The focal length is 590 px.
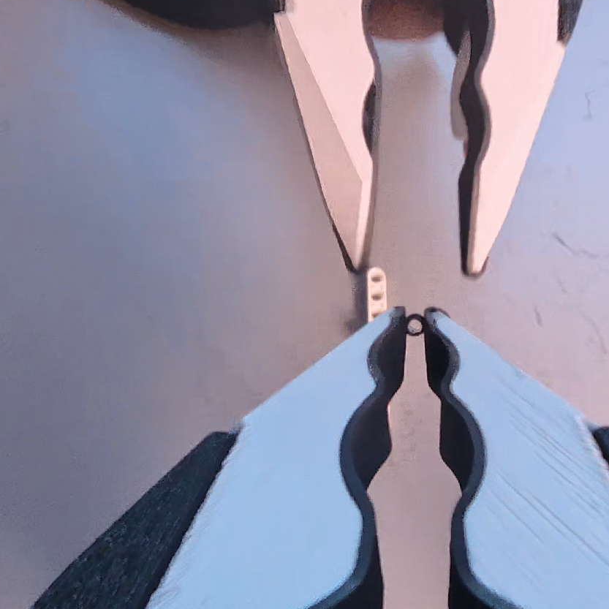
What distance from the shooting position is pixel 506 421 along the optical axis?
91 mm

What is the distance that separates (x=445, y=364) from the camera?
0.12m

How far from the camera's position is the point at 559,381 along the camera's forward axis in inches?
8.92

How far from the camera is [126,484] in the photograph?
0.745 feet

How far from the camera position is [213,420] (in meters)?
0.23

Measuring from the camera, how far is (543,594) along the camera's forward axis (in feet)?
0.20

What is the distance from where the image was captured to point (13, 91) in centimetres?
29.5

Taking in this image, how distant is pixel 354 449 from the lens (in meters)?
0.09

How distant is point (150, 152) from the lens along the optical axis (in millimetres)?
280
